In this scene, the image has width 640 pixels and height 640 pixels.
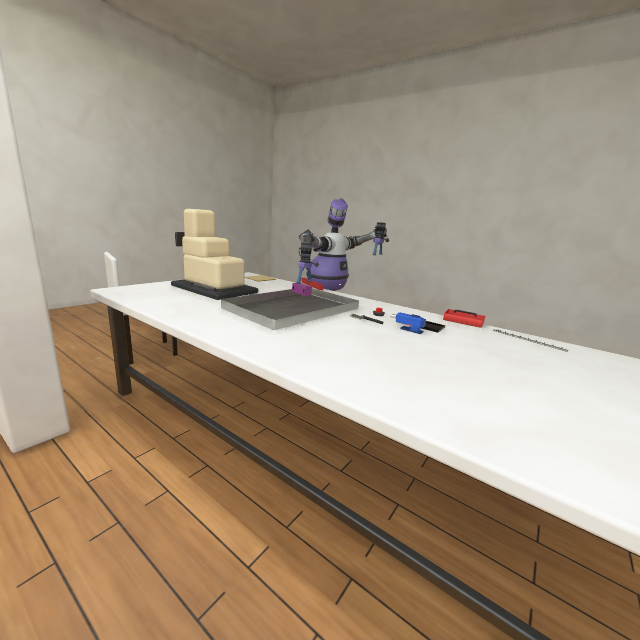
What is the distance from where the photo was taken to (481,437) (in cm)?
88.5

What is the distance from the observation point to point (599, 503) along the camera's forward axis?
2.275 feet

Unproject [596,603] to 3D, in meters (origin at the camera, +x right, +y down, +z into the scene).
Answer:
(1.037, 1.063, 1.212)

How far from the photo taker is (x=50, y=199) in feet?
12.27

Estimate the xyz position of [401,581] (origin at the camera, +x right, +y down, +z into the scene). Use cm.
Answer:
(31.2, 100.0, 123.6)

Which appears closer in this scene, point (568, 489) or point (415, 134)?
point (568, 489)

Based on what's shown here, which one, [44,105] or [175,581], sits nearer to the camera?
[175,581]

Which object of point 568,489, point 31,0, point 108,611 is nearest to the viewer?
point 568,489

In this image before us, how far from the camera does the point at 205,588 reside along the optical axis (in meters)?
1.17

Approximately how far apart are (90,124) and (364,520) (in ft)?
16.47

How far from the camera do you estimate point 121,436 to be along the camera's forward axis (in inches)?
74.57

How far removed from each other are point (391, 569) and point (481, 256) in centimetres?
415.1

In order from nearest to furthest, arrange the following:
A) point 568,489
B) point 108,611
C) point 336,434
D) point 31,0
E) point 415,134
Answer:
point 568,489, point 108,611, point 336,434, point 31,0, point 415,134

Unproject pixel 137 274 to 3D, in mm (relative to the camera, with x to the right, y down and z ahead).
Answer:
(-2663, -664, 4716)

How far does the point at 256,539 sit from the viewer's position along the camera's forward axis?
135.4cm

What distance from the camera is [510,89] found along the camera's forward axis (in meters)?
3.90

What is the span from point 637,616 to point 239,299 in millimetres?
2187

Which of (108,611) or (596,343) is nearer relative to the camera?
(108,611)

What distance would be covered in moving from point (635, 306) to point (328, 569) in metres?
4.38

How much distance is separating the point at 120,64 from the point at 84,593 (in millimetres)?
5248

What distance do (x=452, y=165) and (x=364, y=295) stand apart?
232.8 centimetres

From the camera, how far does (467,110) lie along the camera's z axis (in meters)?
4.20

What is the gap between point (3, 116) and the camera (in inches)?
54.54
